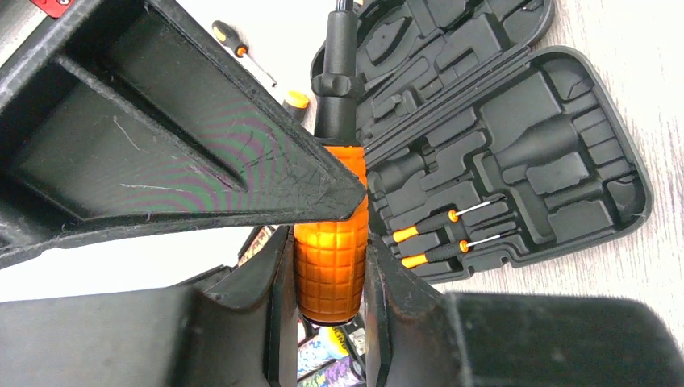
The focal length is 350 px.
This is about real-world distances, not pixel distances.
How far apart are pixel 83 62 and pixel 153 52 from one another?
0.01 meters

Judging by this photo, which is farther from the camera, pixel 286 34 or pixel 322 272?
pixel 286 34

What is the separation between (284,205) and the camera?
98mm

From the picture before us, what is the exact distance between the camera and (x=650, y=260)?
9.71 inches

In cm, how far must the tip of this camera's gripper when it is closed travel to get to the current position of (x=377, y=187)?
26.5

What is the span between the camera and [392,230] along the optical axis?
1.317ft

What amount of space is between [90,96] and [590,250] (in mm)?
326

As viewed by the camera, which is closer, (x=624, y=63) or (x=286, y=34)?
(x=624, y=63)

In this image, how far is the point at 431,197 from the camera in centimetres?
34.0

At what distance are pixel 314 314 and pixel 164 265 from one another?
0.62m

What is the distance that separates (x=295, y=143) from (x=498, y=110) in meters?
0.25

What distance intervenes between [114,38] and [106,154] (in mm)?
27

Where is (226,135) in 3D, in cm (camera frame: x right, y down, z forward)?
(-3.0, -1.5, 9.0)

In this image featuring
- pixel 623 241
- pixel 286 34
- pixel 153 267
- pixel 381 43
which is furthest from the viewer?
pixel 153 267

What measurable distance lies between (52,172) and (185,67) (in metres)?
0.04

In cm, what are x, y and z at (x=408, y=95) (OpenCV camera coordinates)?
(6.7, -10.0, 35.1)

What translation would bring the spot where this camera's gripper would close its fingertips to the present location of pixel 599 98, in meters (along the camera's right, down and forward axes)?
(0.176, -0.083, 0.082)

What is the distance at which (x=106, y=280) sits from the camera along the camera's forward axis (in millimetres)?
586

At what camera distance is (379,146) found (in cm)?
37.4

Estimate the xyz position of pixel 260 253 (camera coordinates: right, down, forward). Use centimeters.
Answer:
(-2.5, 1.8, 10.7)

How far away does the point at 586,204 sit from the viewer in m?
0.25

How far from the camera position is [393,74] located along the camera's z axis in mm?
371

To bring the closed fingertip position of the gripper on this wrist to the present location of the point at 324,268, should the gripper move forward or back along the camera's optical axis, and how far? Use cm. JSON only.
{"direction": "back", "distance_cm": 3.4}

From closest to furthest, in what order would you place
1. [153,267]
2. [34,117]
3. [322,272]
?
1. [34,117]
2. [322,272]
3. [153,267]

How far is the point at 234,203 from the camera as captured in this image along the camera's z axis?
0.10 meters

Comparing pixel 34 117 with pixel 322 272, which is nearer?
pixel 34 117

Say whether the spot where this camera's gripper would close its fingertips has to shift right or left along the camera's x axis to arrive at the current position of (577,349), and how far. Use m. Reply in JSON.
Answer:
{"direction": "right", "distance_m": 0.025}
